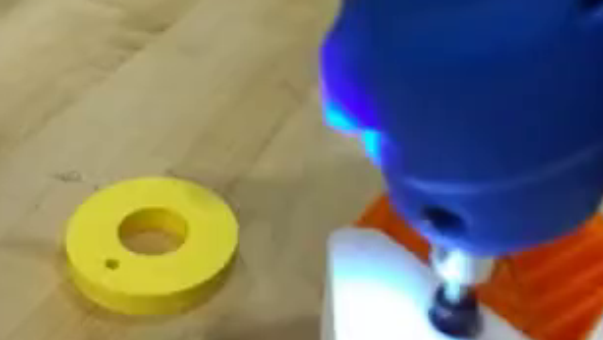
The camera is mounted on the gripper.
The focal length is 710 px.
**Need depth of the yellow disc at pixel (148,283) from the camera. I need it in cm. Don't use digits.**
Thirty-five centimetres

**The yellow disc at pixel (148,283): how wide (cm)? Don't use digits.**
Nine centimetres

